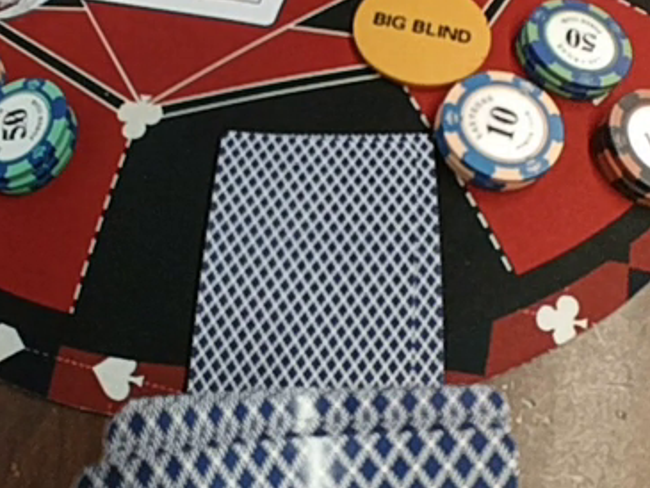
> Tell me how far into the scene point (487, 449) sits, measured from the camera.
Approx. 71 mm
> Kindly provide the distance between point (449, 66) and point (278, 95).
Approx. 58 mm
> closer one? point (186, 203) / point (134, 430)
Point (134, 430)
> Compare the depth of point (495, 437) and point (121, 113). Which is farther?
Point (121, 113)
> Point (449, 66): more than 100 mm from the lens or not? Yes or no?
Yes
